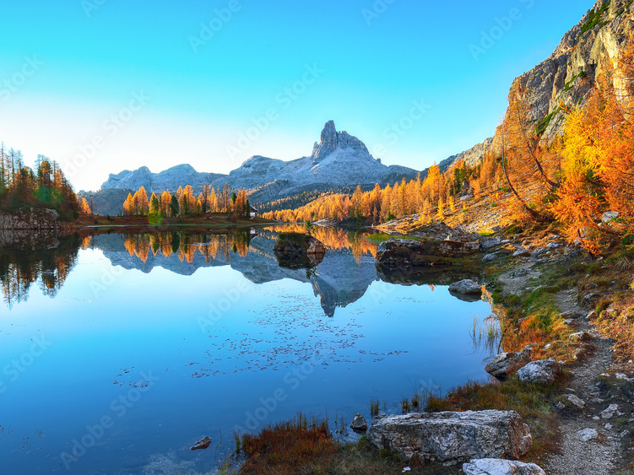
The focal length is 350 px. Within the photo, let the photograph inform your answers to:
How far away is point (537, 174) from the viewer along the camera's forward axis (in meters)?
37.9

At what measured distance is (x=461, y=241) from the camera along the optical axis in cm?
4787

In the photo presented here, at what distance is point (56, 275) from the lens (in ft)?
116

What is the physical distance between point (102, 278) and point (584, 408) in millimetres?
38027

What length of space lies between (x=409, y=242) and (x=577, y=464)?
3926cm

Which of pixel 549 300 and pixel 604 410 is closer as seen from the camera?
pixel 604 410

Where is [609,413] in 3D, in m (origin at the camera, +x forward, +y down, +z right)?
(9.50, 4.81, 7.97)

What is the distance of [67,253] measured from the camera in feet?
176

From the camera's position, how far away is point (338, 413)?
11.6 m

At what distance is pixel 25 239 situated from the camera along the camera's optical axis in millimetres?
76767

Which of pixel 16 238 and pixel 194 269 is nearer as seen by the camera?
pixel 194 269

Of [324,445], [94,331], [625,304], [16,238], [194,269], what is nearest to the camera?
[324,445]

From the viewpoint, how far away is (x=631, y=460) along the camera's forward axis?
7.46 meters

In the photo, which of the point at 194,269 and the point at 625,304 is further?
the point at 194,269

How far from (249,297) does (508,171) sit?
32.3 metres

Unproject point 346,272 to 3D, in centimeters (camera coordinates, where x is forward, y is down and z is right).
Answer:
(4244, 416, 356)

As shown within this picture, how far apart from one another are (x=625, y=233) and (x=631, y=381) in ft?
58.4

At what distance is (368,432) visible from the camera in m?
9.33

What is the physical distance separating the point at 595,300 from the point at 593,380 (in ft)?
30.1

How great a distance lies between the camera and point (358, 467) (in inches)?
327

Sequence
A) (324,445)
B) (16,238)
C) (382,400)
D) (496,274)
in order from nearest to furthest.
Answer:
1. (324,445)
2. (382,400)
3. (496,274)
4. (16,238)

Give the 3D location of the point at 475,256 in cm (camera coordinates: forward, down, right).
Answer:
(4514, 239, 2042)

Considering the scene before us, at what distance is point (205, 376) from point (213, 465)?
5559 millimetres
